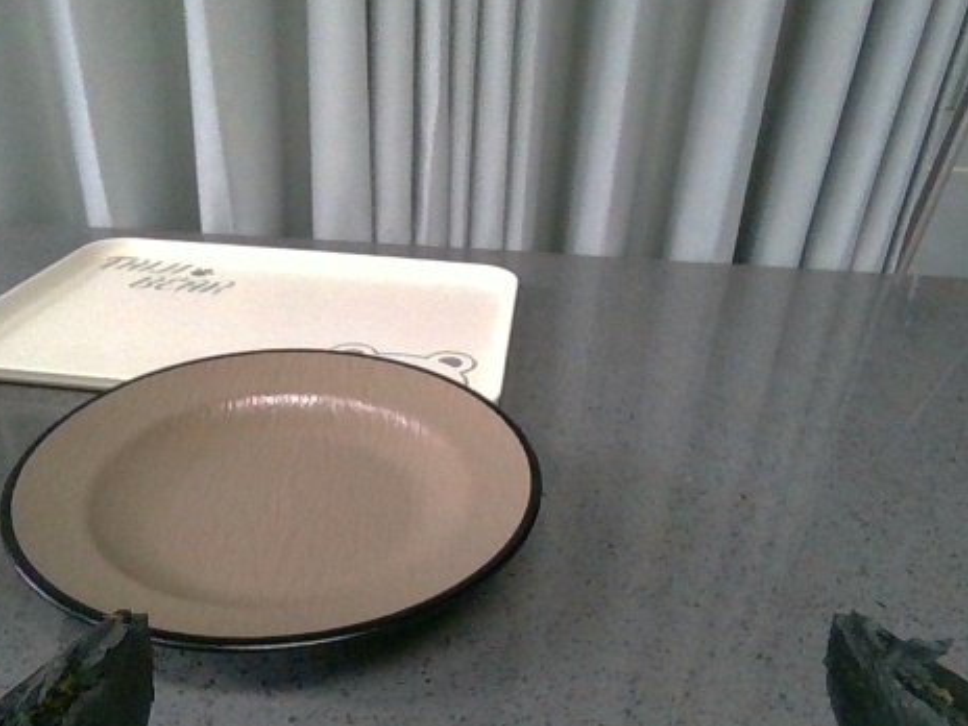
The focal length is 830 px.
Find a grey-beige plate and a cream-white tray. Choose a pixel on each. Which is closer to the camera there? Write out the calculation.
Grey-beige plate: at (272, 497), depth ~ 38.0 cm
Cream-white tray: at (124, 309), depth ~ 63.0 cm
Comparison: 38.0 < 63.0
Closer to the camera: grey-beige plate
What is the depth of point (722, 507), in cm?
41.4
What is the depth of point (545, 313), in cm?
63.7
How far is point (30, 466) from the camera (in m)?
0.349
